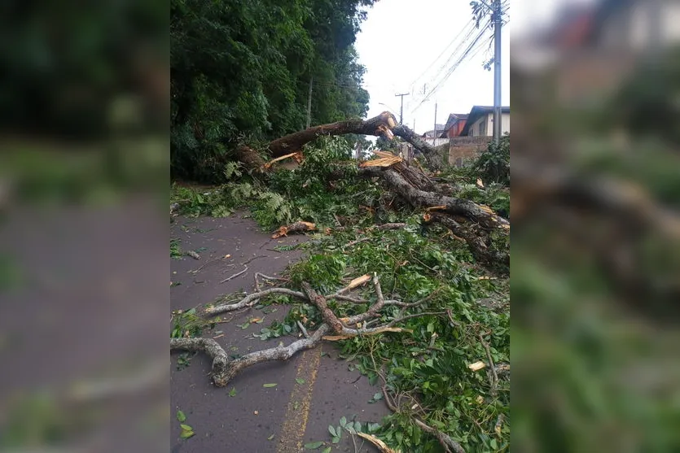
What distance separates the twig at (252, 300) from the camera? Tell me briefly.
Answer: The twig at (252, 300) appears at a camera distance of 4.70m.
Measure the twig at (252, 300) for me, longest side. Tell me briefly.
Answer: Along its longest axis, the twig at (252, 300) measures 0.99m.
